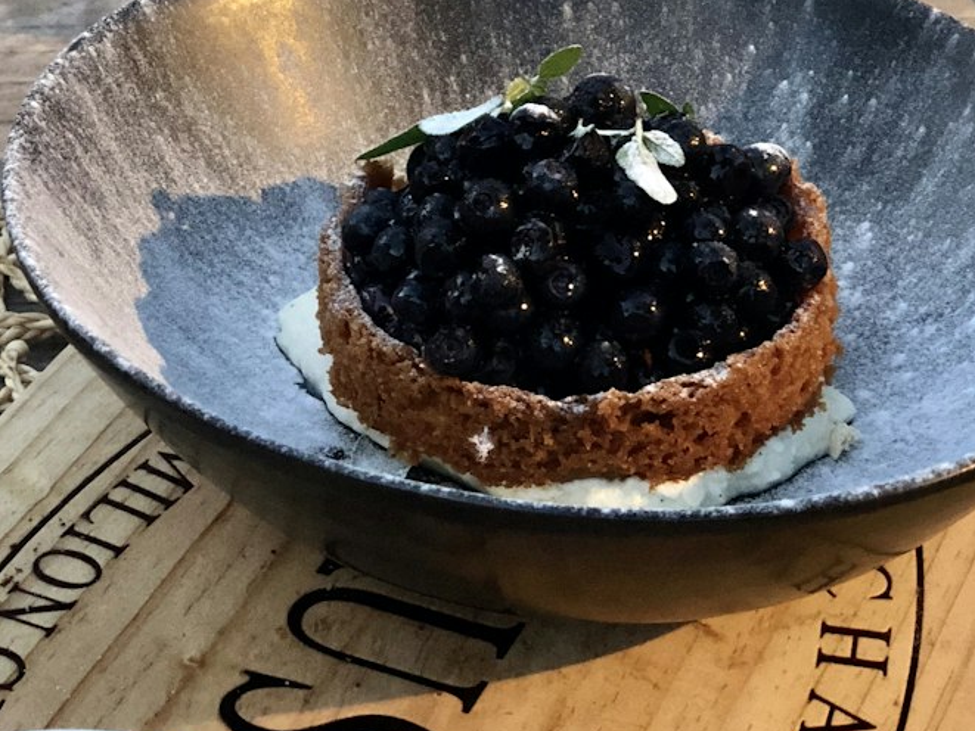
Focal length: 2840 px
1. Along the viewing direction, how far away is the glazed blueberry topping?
49.2 centimeters.
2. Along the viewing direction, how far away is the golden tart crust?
48.7 centimeters.
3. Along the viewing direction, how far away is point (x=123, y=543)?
50.8 centimeters.
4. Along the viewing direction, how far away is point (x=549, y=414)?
48.7 centimeters.
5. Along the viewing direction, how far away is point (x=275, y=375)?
53.8 centimeters.
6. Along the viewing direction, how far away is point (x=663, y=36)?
58.7 centimeters.
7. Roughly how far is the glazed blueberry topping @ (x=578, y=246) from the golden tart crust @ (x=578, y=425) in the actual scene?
3.1 centimeters.
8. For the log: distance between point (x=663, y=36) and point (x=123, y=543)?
16.6 centimeters.
